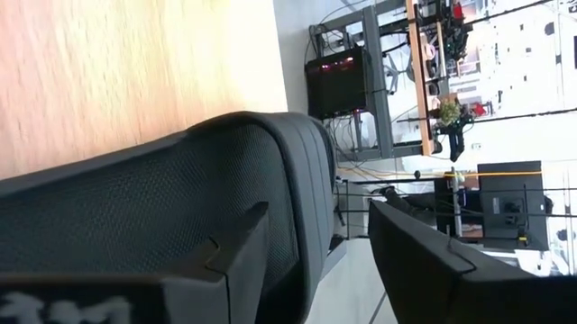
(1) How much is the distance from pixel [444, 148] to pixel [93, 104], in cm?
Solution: 277.5 cm.
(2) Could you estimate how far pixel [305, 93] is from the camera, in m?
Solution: 2.328 m.
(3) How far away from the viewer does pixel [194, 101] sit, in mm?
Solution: 152 mm.
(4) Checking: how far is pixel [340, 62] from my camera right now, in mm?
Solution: 2222 mm.
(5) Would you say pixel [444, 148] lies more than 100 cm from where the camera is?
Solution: Yes.
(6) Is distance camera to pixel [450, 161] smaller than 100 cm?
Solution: No.
